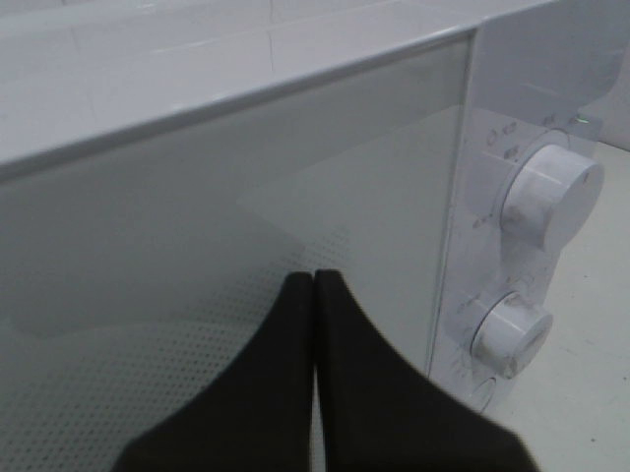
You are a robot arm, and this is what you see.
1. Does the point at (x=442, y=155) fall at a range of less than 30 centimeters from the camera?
yes
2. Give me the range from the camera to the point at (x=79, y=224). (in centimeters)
about 8.6 centimeters
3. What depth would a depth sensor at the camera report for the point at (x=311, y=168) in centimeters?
about 11.5 centimeters
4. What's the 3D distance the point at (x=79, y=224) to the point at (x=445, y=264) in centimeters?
about 12.6 centimeters
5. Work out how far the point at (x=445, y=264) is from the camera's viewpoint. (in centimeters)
about 17.4 centimeters
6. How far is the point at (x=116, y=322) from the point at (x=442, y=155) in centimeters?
about 10.0 centimeters
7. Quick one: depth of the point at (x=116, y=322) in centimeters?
about 9.8 centimeters
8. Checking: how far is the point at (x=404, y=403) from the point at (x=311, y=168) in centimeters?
about 6.2 centimeters
